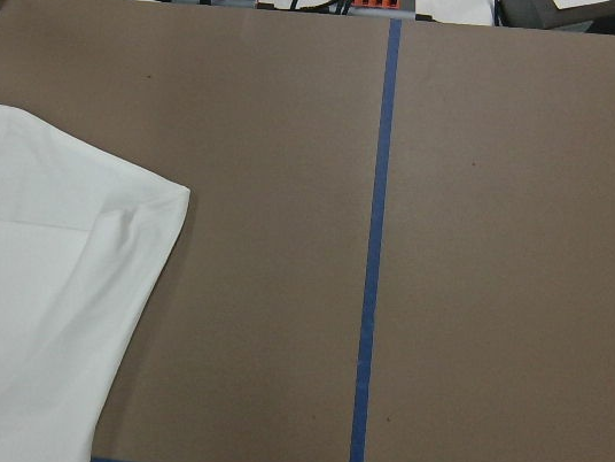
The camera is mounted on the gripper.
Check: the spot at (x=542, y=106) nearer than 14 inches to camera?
No
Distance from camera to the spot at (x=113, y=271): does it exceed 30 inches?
No
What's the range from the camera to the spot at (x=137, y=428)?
Approx. 15.6 inches
